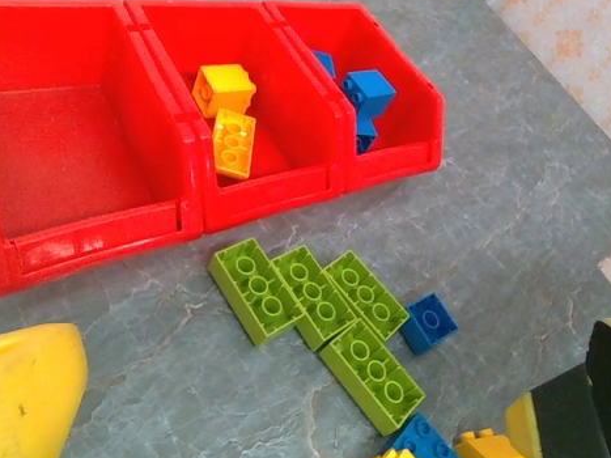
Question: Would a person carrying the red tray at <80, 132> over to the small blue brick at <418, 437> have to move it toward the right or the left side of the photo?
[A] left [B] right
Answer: [B]

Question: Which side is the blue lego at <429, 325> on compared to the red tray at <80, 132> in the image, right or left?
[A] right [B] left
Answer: [A]

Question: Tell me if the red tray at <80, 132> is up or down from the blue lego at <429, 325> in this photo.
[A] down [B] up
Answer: [B]

